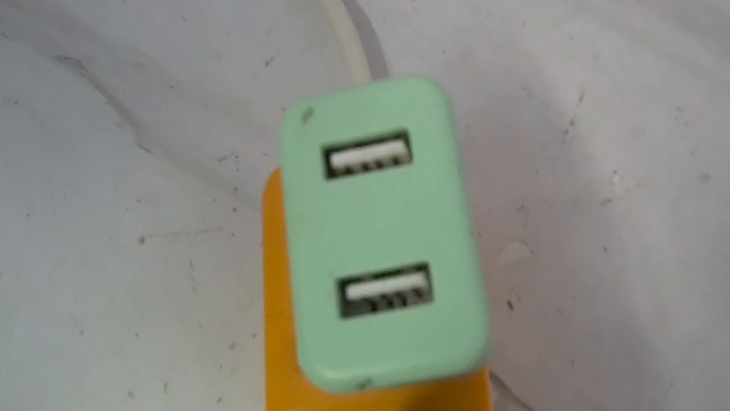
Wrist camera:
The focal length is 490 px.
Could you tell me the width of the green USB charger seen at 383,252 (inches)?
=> 1.0 in
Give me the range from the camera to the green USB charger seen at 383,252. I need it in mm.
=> 64 mm
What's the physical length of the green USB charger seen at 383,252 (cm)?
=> 3.9 cm
